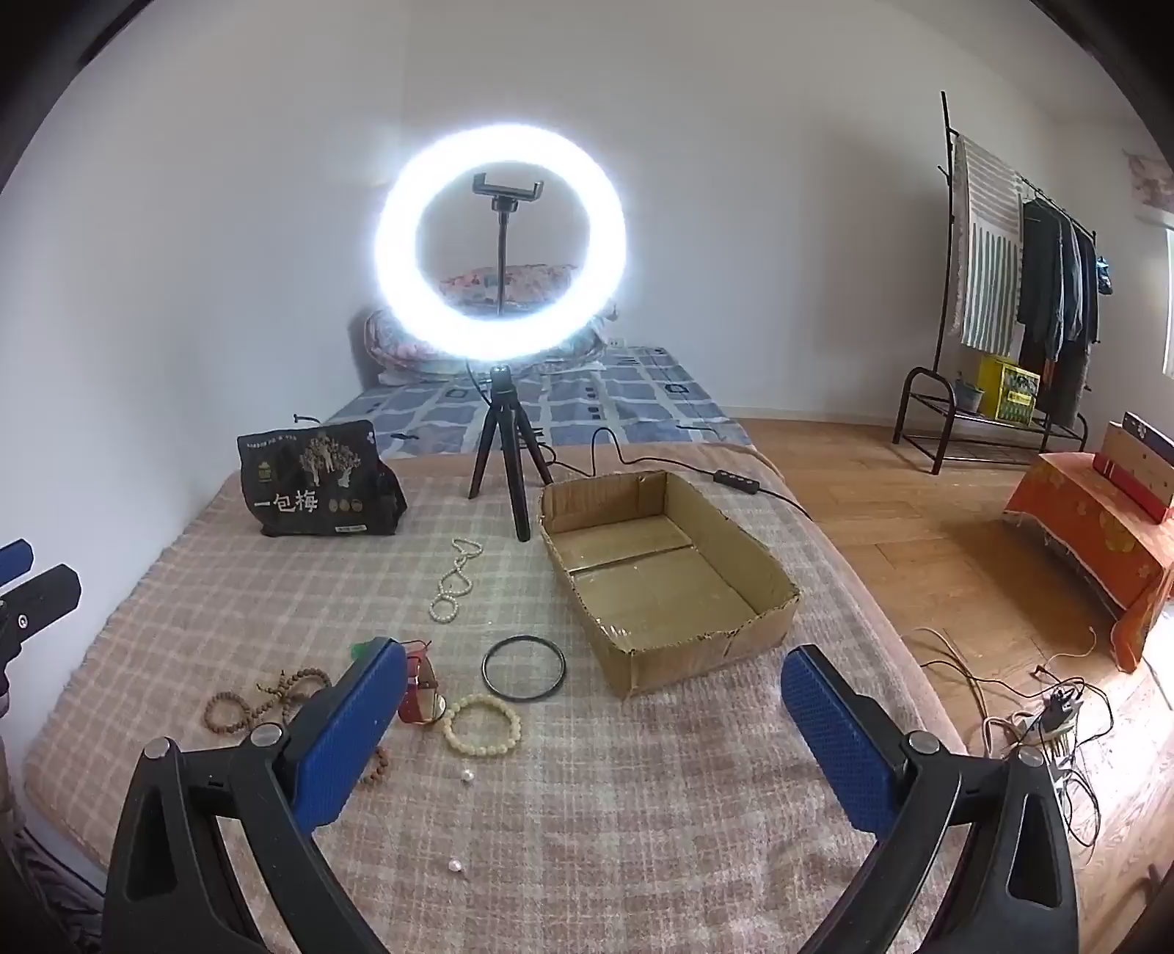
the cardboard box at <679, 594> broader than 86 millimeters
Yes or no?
yes

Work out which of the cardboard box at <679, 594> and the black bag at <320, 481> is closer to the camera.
the cardboard box

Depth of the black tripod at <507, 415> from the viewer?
around 521 millimeters

